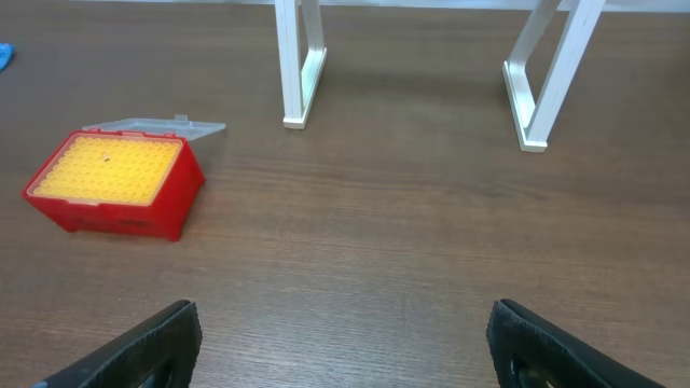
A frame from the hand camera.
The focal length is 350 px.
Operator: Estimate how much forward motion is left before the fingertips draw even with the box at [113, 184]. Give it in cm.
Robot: 20.5 cm.
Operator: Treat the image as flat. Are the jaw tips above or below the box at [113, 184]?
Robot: Below.
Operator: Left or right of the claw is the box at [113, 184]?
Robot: Left.
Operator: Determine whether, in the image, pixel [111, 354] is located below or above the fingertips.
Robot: Below.
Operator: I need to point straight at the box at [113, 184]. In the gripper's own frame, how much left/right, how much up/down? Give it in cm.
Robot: Left: 20.9 cm, then down: 6.6 cm.
